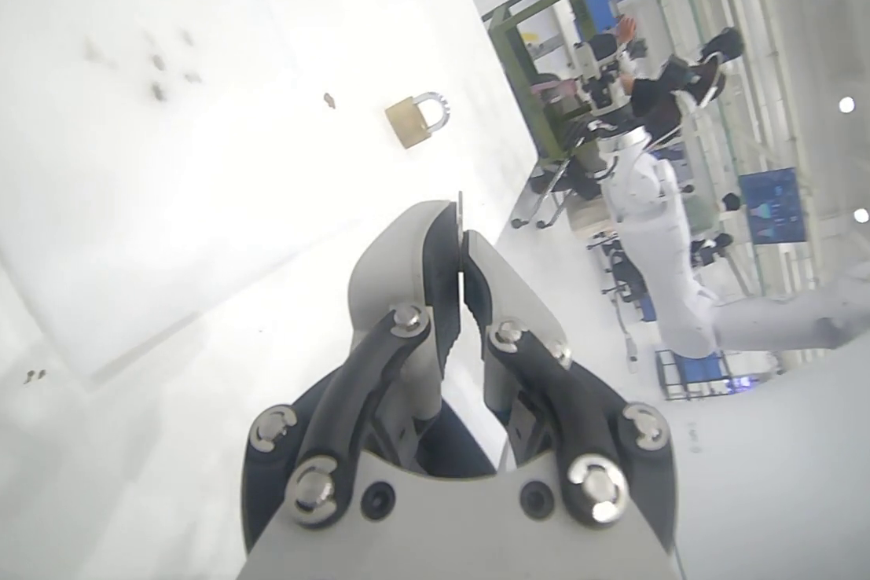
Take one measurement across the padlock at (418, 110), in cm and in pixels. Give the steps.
Physical span ≈ 4.3 cm
Endpoints: (411, 96), (431, 136)
Span in the image = √((431 − 411)² + (136 − 96)²) = 45 px
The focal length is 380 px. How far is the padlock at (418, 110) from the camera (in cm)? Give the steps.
Depth = focal length × physical span ÷ span in the image = 380 × 4.3 ÷ 45 = 36.3 cm
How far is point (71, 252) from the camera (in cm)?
14.6
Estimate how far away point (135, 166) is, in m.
0.176
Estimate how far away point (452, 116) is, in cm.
52.2
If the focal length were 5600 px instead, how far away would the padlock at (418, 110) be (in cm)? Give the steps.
Depth = focal length × physical span ÷ span in the image = 5600 × 4.3 ÷ 45 = 535.1 cm
